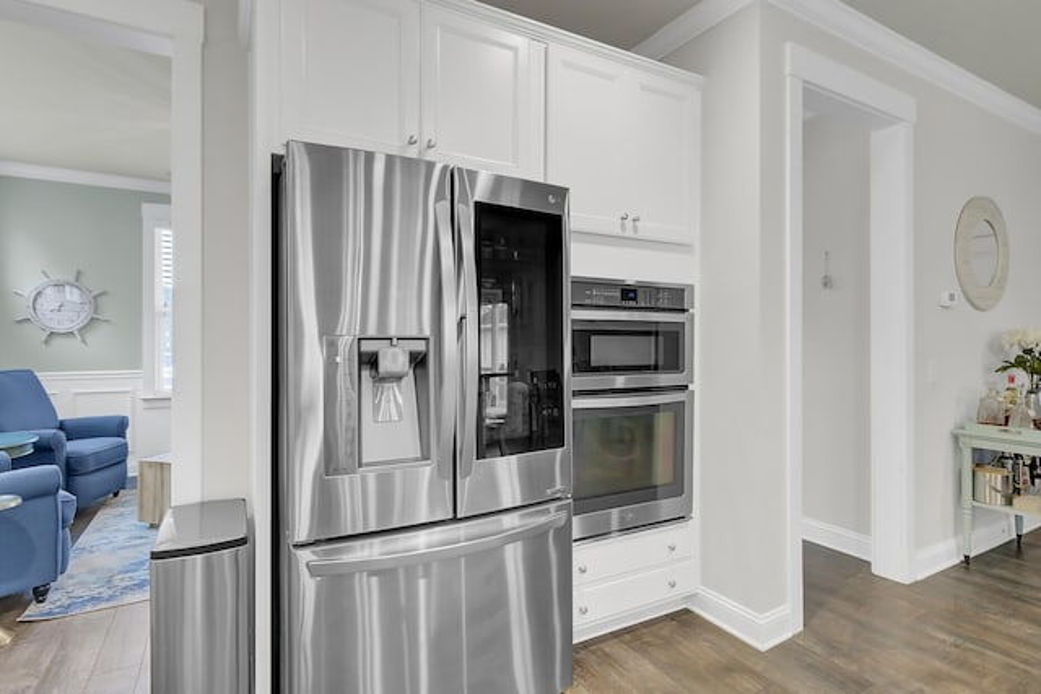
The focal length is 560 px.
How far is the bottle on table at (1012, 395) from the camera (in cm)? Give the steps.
Edge pixels: (1014, 372), (1010, 425)
Physical size ≈ 30.9 cm
Apparent size = √((1014 - 1010)² + (425 - 372)²) = 53 px
Depth = focal length × physical size / apparent size = 560 × 30.9 / 53 = 326.5 cm
